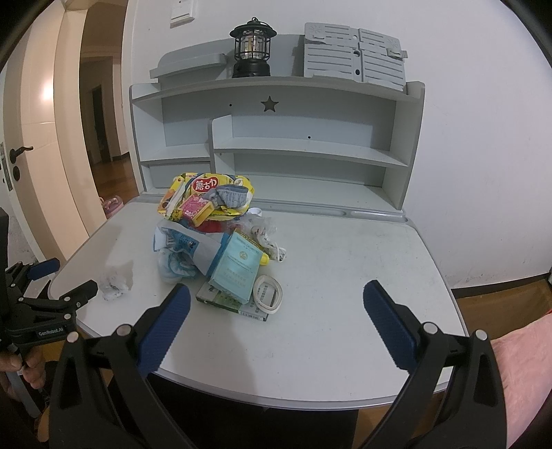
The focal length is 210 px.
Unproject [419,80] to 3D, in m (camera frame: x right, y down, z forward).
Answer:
(0.416, -0.430, 0.398)

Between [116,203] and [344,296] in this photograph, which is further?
[116,203]

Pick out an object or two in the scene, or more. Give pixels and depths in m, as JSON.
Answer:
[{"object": "yellow snack bag", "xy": [225, 180], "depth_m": 0.342}]

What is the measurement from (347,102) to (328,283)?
0.47 m

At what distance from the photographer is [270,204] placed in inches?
18.76

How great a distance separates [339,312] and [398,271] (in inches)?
5.55

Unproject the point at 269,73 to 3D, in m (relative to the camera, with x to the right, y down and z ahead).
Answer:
(-0.019, -0.350, 0.391)

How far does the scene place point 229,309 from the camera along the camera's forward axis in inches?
9.77

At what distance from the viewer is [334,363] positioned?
0.637 ft

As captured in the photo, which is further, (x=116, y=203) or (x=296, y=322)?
(x=116, y=203)

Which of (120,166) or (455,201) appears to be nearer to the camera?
(455,201)

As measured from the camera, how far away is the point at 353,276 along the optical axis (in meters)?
0.30

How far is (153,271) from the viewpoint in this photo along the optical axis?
0.976 feet

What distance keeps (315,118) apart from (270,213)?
0.30 meters

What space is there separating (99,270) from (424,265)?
1.979ft

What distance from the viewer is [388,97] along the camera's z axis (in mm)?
423

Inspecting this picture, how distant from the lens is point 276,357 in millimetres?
202

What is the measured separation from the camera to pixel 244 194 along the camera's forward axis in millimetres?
310
